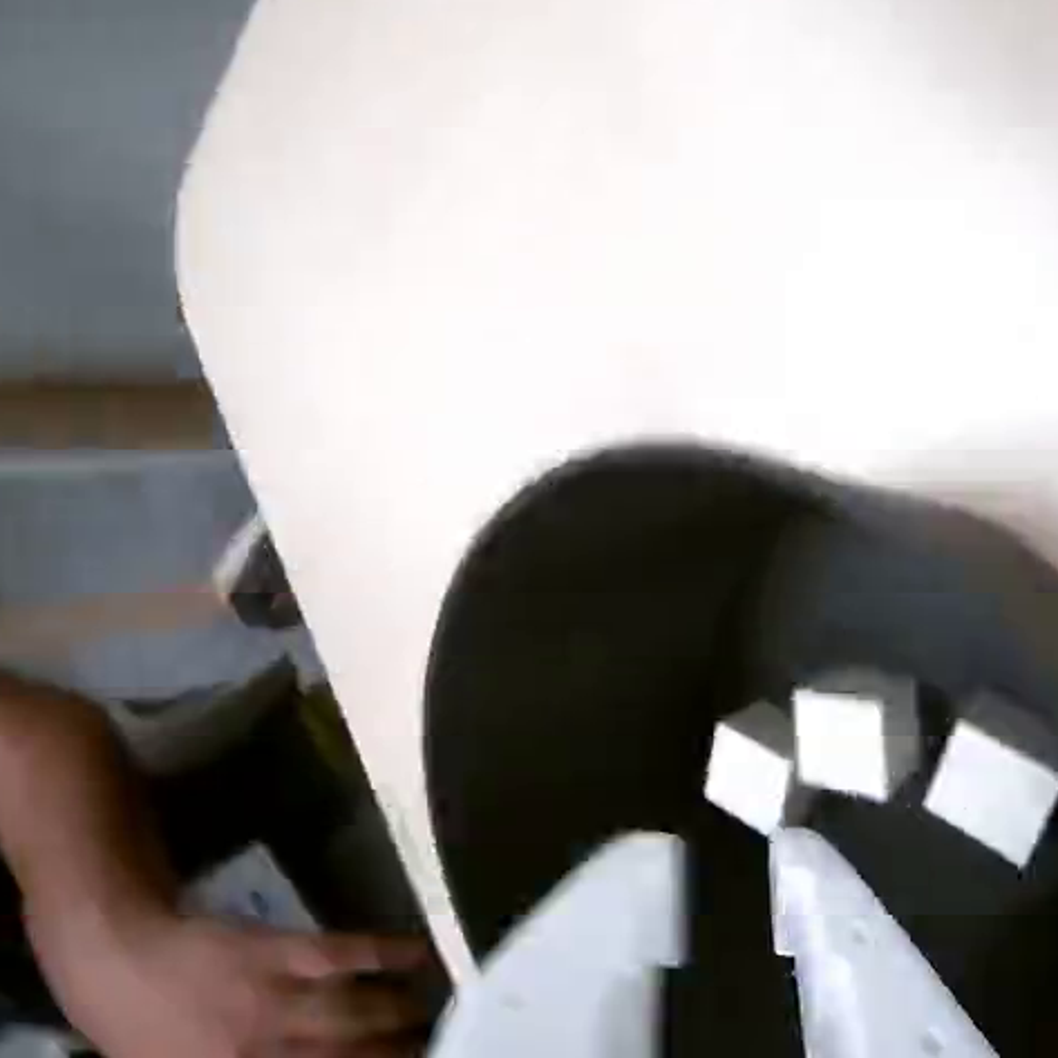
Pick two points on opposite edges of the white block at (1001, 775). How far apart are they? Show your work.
Real size ≈ 3.0 cm
Edge pixels: (969, 833), (1034, 718)
Size in the image = √((1034 − 969)² + (833 − 718)²) = 132 px
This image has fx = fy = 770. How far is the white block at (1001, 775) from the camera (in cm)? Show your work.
Distance = focal length × real size ÷ size in the image = 770 × 3.0 ÷ 132 = 17.5 cm
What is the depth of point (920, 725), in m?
0.197
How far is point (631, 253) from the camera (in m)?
0.235
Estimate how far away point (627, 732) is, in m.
0.212
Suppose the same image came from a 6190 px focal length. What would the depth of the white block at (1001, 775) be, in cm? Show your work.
Distance = focal length × real size ÷ size in the image = 6190 × 3.0 ÷ 132 = 140.7 cm
